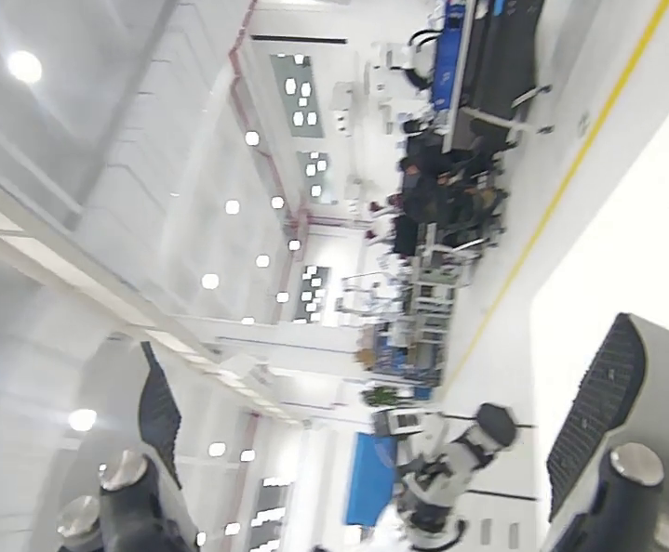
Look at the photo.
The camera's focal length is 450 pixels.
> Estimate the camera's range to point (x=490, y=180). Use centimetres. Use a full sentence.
The distance between the lens and point (x=490, y=180) is 456.0 centimetres.
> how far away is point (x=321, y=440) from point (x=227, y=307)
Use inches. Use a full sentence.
The estimated distance from point (x=321, y=440) to point (x=227, y=307) is 88.8 inches.
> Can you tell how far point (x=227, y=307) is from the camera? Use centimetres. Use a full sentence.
The range from the camera to point (x=227, y=307) is 539.4 centimetres.
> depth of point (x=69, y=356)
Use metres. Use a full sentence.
Along the camera's viewing axis, point (x=69, y=356) is 3.515 metres out.
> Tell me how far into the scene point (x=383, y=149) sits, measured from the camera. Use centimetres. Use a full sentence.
The distance from the camera to point (x=383, y=149) is 589.5 centimetres.
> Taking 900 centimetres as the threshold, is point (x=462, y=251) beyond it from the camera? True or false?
false
